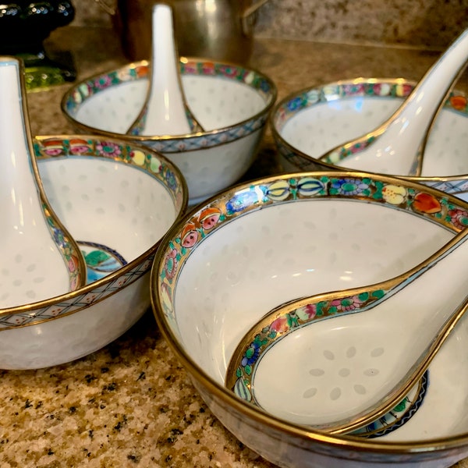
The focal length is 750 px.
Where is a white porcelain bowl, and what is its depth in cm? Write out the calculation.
Location: (210, 104)
Edge pixels: (63, 97), (263, 130)
Apparent size = √((263 − 63)² + (130 − 97)²) = 203 px
True size ≈ 10.9 cm
Depth = focal length × true size ÷ apparent size = 750 × 10.9 ÷ 203 = 40.3 cm
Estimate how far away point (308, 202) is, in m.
0.322
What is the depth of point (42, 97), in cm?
47.9
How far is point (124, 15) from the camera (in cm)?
44.7
